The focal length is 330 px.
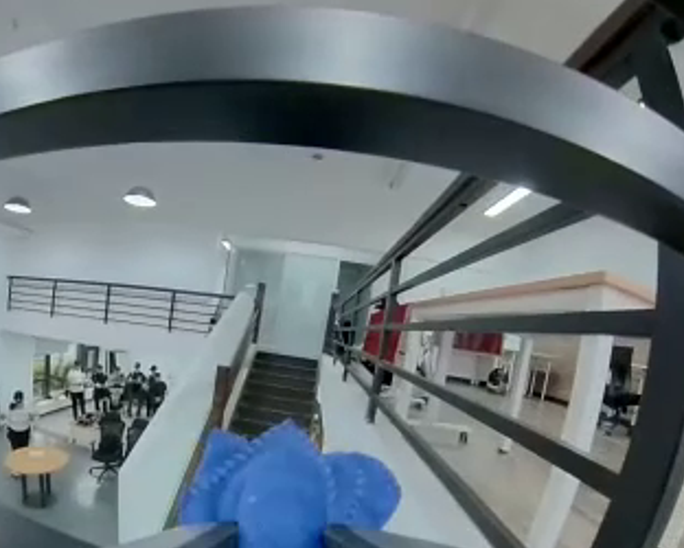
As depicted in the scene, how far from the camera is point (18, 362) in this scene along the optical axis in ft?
17.93

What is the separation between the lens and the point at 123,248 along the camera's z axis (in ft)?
19.70

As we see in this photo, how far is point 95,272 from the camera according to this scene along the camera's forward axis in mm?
5847

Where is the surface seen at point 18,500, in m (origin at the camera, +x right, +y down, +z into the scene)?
(-4.717, 3.061, 2.564)

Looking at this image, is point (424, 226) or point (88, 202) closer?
point (424, 226)

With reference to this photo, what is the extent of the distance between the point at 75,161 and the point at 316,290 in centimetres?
557.6

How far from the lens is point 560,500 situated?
594 mm

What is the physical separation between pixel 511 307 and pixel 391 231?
17.047ft

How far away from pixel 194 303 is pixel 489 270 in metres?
5.53

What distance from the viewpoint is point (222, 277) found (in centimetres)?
655.2

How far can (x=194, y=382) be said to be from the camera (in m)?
2.98

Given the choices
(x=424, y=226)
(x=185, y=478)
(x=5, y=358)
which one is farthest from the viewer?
(x=5, y=358)

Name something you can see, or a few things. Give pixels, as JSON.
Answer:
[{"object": "thick bar", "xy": [340, 99]}]

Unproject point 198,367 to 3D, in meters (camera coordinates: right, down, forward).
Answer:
(-1.496, 0.934, 3.093)

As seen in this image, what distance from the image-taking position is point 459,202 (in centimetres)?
96.3

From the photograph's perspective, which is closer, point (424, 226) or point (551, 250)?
point (424, 226)

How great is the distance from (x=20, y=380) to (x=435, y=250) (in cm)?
992.6

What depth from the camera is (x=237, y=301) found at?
462.5cm
